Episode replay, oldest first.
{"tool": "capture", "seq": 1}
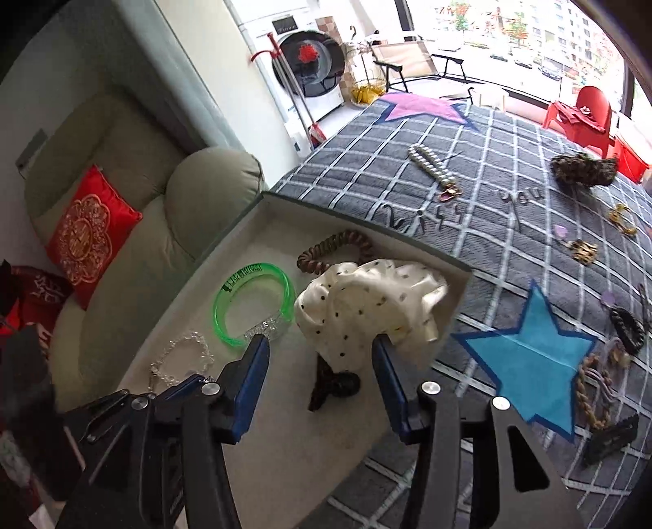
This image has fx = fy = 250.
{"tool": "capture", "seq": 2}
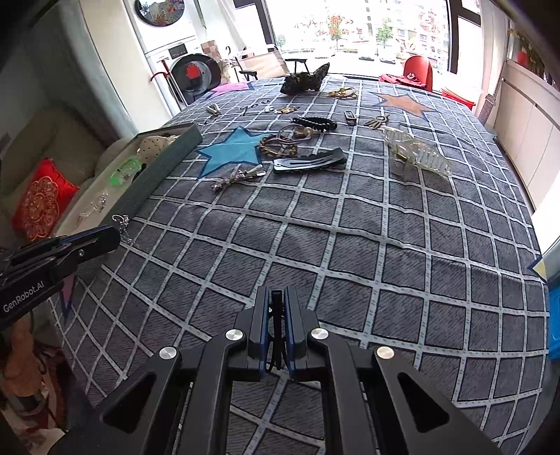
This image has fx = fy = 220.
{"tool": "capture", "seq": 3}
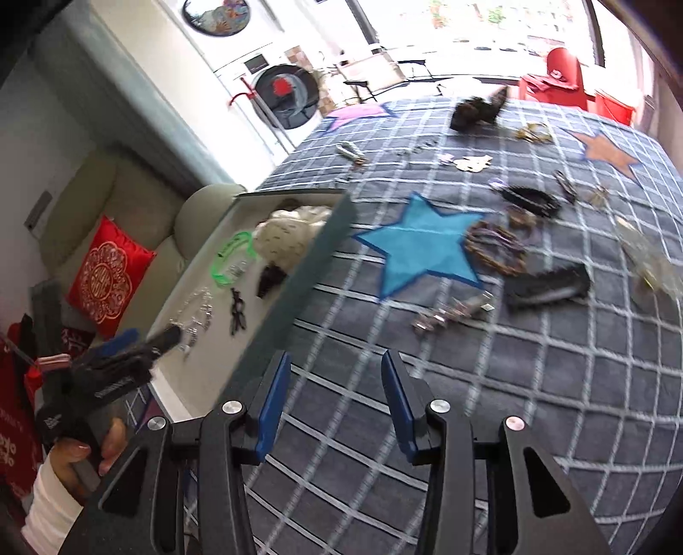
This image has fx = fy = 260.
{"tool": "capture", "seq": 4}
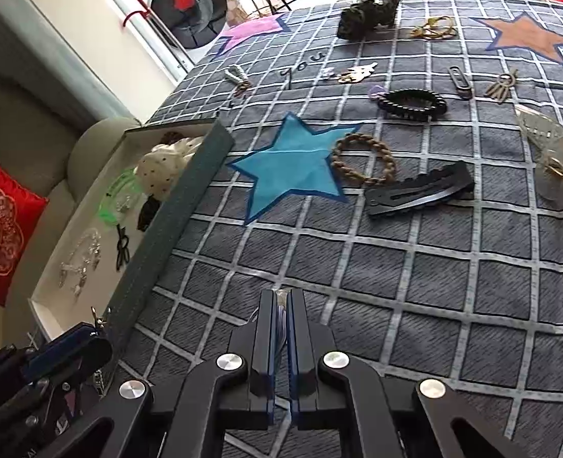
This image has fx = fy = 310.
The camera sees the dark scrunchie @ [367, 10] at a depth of twelve inches.
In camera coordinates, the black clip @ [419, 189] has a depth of eight inches.
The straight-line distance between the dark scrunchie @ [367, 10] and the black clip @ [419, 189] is eleven inches.
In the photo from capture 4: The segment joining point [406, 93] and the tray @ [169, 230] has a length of ten inches.
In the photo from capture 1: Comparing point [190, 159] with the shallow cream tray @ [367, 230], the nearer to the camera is the shallow cream tray @ [367, 230].
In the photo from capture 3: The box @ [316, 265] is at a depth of ten inches.
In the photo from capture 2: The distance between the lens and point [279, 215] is eight inches.
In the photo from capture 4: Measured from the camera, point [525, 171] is seven inches away.
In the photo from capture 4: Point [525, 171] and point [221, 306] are ten inches apart.
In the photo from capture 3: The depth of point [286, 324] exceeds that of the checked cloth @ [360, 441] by three inches.
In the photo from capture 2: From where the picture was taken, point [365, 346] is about five inches away.
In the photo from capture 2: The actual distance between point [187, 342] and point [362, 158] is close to ten inches.
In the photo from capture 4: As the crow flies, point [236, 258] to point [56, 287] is twelve inches.
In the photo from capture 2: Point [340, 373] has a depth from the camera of two inches.
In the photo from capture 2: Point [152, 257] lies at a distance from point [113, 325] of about three inches.
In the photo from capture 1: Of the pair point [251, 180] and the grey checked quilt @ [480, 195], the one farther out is point [251, 180].
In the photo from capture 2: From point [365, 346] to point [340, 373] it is three inches.
